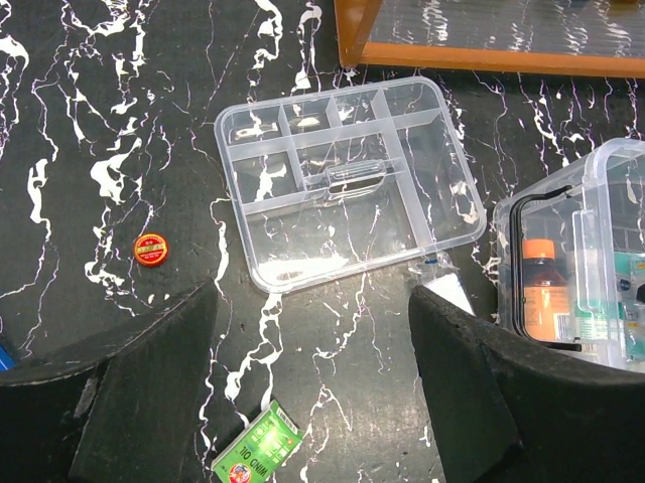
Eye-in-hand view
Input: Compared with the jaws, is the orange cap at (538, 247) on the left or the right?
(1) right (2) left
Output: (1)
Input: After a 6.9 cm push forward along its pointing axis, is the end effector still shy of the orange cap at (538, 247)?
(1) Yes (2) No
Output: (1)
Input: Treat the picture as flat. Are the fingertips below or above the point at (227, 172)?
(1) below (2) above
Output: (1)
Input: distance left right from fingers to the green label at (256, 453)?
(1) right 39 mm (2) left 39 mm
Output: (2)
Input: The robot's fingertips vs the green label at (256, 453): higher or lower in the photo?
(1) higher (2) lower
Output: (1)
